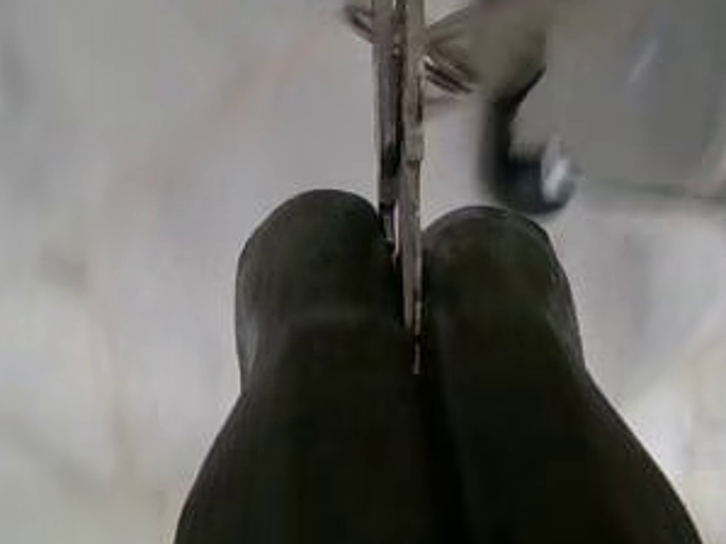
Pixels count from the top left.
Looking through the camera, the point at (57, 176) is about 64.3 cm away.
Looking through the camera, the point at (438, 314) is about 7.9 cm away.
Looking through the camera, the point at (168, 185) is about 63.5 cm away.
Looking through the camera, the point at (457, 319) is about 7.6 cm away.
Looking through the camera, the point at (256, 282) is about 8.7 cm away.
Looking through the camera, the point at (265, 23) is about 60.1 cm away.
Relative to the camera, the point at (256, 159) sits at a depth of 62.3 cm.
